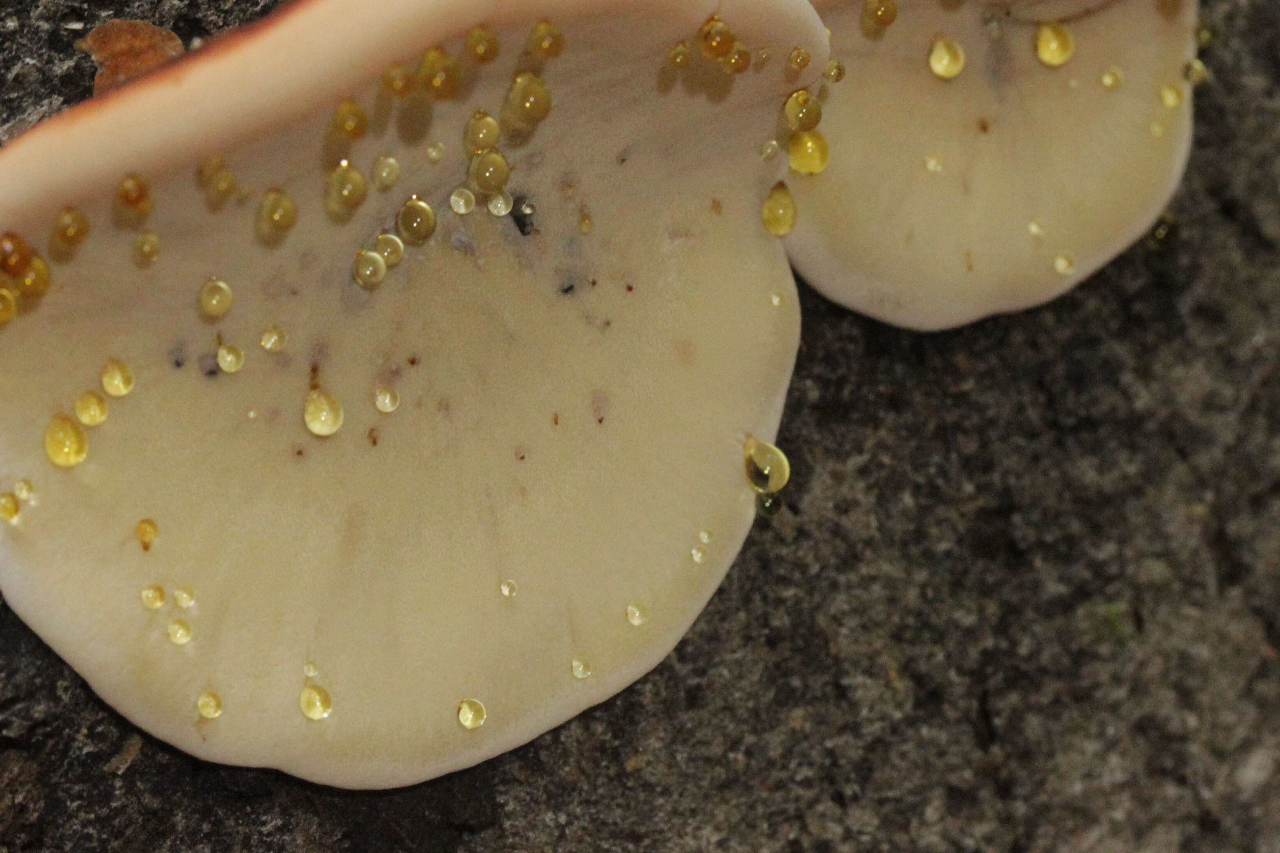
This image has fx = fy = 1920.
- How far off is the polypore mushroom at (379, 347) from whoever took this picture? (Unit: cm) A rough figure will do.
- 17 centimetres.
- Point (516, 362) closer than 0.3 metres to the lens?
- Yes.
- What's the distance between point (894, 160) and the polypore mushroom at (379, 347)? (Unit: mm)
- 64 millimetres.
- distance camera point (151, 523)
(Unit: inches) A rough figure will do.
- 7 inches.
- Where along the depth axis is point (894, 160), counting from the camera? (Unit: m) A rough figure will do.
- 0.20 metres.
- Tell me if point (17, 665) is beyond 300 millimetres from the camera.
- No.
